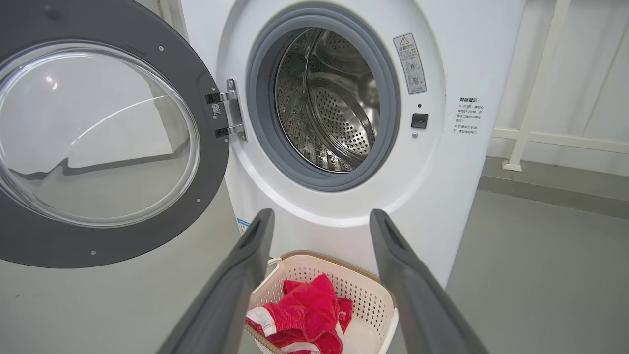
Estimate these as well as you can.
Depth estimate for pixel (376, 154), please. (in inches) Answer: 16.7 in.
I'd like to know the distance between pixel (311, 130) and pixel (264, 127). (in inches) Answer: 11.9 in.
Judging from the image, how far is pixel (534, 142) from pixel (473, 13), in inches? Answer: 41.4 in.
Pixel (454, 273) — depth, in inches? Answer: 25.4 in.
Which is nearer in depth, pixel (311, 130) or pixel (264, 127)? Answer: Pixel (264, 127).
